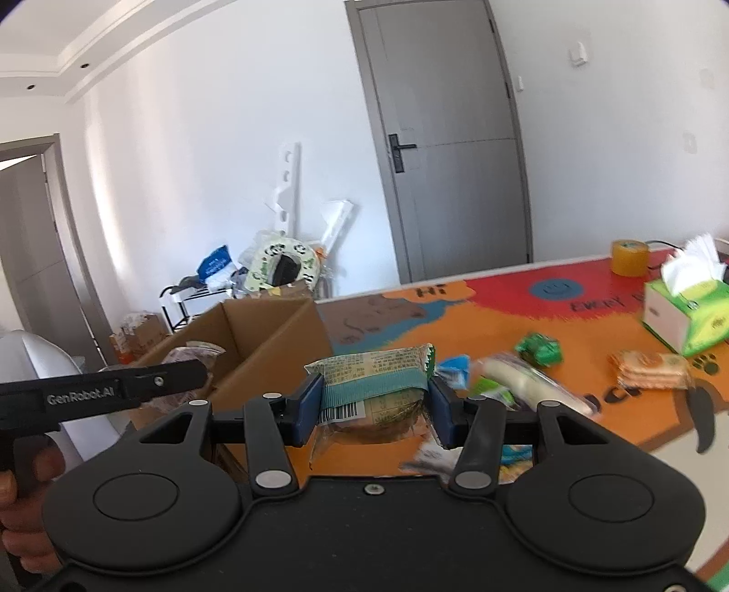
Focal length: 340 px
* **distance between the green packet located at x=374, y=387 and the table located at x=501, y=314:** 38.7cm
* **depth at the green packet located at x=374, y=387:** 12.8cm
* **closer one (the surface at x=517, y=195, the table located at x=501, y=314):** The table located at x=501, y=314
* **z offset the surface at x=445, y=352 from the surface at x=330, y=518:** 36.6cm
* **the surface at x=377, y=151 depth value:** 183.0cm
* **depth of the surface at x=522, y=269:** 61.2cm
